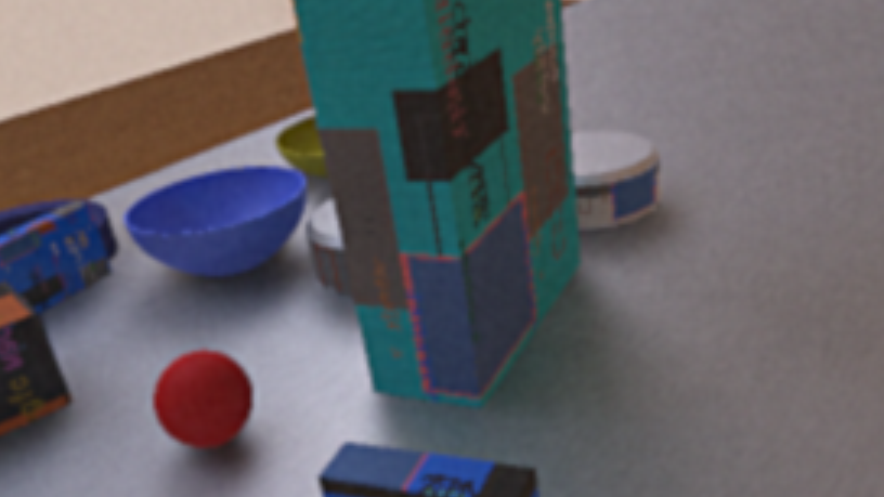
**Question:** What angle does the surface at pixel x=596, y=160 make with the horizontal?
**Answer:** 2 deg

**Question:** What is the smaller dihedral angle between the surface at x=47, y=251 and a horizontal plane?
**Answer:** 90 deg

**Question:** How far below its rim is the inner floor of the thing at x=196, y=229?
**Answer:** 35 millimeters

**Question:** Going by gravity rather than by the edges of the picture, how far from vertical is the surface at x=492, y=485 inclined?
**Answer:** 88 deg

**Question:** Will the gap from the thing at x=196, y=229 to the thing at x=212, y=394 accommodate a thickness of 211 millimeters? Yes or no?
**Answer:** no

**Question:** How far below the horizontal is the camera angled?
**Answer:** 24 deg

